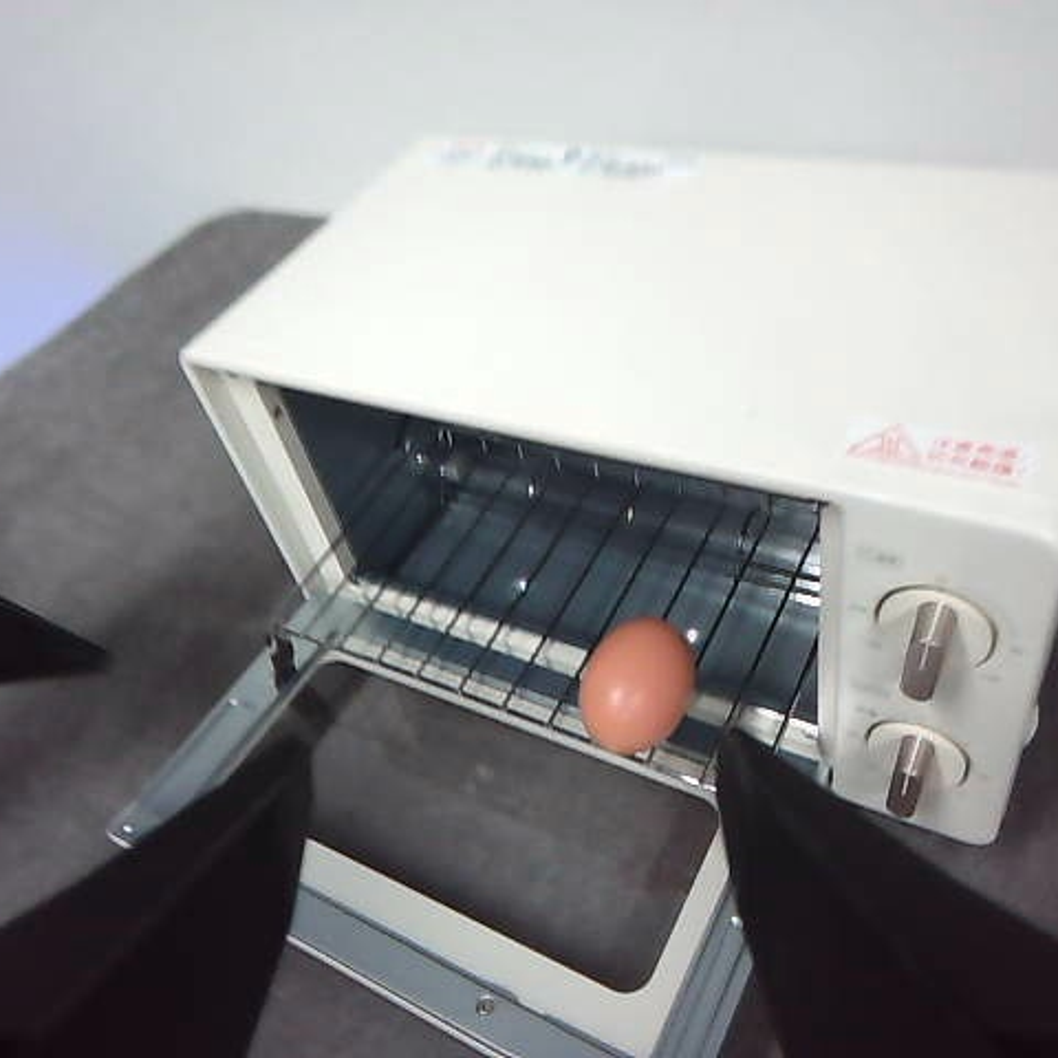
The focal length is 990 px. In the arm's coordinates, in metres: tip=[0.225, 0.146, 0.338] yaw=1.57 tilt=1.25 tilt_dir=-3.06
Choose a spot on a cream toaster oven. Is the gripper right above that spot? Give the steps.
Cream toaster oven: pixel (781, 406)
Spot straight below the gripper: below the image
Gap right in the image ≈ 0.070 m
Gap up in the image ≈ 0.212 m
Image right, in the arm's axes = (cos(yaw), sin(yaw)) = (cos(1.57), sin(1.57)) = (0.001, 1.000)
Image up, in the arm's axes = (-sin(yaw), cos(yaw)) = (-1.000, 0.001)
Move = gap right * image right + gap up * image up = 0.070 * (0.001, 1.000) + 0.212 * (-1.000, 0.001) = (-0.212, 0.070) m
New position = tip + move = (0.225, 0.146) + (-0.212, 0.070) = (0.013, 0.216) m
Length of the move = sqrt((-0.212)^2 + 0.070^2) = 0.223 m
Lined up (within 0.02 m)? 0.223 >= 0.02, so no
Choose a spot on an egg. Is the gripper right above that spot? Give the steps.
Egg: pixel (638, 682)
Spot straight below the gripper: below the image
Gap right in the image ≈ 0.003 m
Gap up in the image ≈ 0.191 m
Image right, in the arm's axes = (cos(yaw), sin(yaw)) = (cos(1.57), sin(1.57)) = (0.001, 1.000)
Image up, in the arm's axes = (-sin(yaw), cos(yaw)) = (-1.000, 0.001)
Move = gap right * image right + gap up * image up = 0.003 * (0.001, 1.000) + 0.191 * (-1.000, 0.001) = (-0.191, 0.003) m
New position = tip + move = (0.225, 0.146) + (-0.191, 0.003) = (0.034, 0.149) m
Length of the move = sqrt((-0.191)^2 + 0.003^2) = 0.191 m
Lined up (within 0.02 m)? 0.191 >= 0.02, so no
